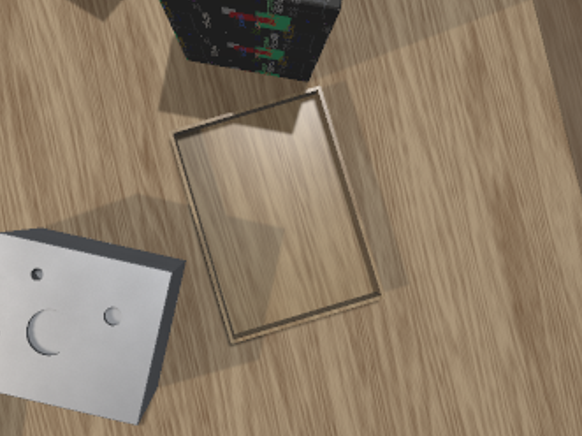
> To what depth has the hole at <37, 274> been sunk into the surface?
8 millimetres
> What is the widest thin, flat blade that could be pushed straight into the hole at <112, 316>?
10 millimetres
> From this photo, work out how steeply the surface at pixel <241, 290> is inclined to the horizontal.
0°
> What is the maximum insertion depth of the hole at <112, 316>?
4 millimetres
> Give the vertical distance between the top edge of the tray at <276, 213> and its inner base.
16 millimetres
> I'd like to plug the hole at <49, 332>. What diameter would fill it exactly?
24 millimetres
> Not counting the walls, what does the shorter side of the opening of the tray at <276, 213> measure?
92 millimetres
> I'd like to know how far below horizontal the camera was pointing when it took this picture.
86°
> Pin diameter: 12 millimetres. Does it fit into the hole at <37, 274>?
no
